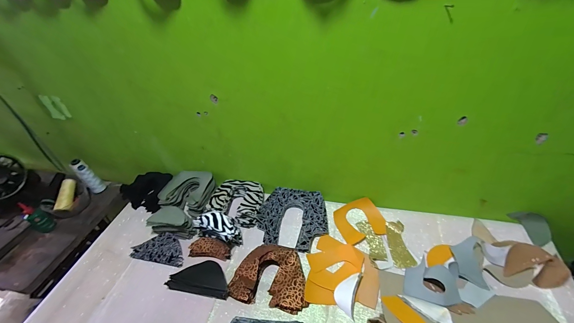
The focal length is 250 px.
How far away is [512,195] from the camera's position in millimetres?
603

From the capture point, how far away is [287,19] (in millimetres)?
474

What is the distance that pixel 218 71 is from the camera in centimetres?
58.2

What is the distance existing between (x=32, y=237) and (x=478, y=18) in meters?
1.259

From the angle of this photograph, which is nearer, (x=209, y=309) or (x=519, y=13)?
(x=519, y=13)

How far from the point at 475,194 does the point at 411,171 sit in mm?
175

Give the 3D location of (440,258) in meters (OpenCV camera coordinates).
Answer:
(0.375, 0.236, 0.600)

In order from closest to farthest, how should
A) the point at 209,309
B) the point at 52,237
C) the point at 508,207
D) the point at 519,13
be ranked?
the point at 519,13 < the point at 209,309 < the point at 508,207 < the point at 52,237

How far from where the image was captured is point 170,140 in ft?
2.538

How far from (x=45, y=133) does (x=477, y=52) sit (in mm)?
1348

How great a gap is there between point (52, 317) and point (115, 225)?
25.3cm

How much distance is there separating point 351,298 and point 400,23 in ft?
1.831

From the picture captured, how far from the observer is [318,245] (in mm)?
655

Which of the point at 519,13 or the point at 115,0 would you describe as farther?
the point at 115,0

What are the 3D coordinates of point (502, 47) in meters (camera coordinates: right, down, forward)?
(0.362, -0.192, 0.414)

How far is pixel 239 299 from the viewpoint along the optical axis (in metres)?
0.556

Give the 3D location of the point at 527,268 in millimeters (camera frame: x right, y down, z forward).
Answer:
(539, 239, 551)

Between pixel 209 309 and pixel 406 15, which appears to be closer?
pixel 406 15

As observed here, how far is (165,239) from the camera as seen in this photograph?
0.699 metres

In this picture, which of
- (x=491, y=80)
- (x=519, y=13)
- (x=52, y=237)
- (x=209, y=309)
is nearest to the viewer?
(x=519, y=13)

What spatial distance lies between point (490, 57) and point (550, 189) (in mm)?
397

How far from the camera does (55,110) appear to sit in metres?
0.787

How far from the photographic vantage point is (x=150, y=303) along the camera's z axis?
59.1 centimetres
